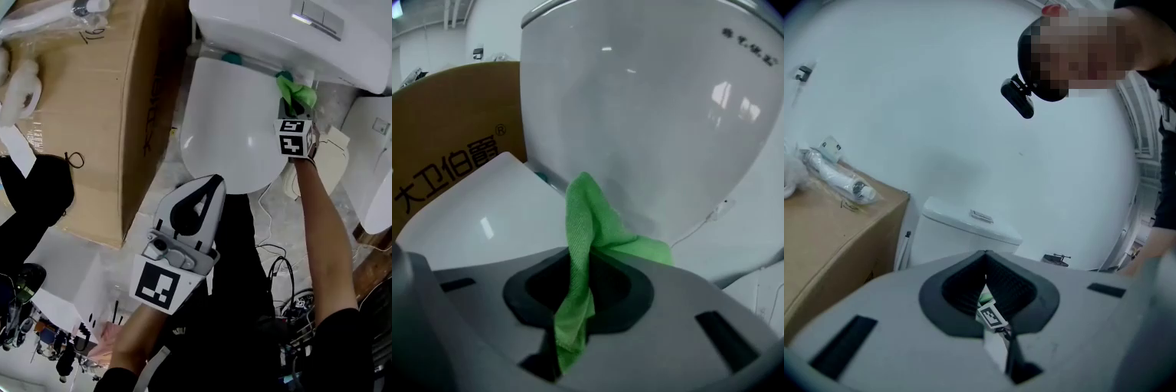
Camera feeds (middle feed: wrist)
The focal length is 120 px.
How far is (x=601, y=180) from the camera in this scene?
14.9cm

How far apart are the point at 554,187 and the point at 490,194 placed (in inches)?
4.80

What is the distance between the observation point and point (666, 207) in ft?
0.36

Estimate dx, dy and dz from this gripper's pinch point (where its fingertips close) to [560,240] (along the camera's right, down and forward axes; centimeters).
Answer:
(-1.9, 0.0, 1.5)

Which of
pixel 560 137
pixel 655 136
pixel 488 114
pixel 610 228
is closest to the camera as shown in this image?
pixel 655 136

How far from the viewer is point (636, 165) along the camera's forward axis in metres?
0.11

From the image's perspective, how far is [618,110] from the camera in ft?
0.30

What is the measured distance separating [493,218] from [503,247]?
0.05 meters

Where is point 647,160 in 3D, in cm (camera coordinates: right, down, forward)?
(5.6, -3.3, 10.0)

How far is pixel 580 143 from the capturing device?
5.45 inches

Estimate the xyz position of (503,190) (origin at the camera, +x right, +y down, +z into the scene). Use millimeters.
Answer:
(-131, -7, 154)

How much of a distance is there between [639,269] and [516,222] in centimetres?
13.8

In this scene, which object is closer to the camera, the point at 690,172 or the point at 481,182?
the point at 690,172

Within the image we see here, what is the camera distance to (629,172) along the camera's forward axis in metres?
0.12

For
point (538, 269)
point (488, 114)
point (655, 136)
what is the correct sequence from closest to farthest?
point (538, 269) → point (655, 136) → point (488, 114)

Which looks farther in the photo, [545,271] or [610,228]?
[610,228]

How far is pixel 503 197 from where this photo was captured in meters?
0.15

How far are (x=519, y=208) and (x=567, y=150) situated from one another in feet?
0.35

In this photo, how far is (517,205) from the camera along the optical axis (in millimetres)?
142

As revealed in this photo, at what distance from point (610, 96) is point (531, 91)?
14.8cm

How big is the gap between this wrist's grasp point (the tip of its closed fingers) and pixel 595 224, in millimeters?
29

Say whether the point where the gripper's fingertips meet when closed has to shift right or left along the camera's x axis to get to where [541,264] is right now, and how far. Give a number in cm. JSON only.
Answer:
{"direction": "left", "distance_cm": 2.0}

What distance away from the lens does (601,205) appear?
4.36 inches

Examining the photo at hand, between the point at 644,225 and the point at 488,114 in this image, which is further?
the point at 488,114

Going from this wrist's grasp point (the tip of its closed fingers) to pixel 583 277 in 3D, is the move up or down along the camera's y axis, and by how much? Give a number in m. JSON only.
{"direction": "down", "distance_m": 0.025}

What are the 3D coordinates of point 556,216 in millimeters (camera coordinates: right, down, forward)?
(-39, 25, 139)
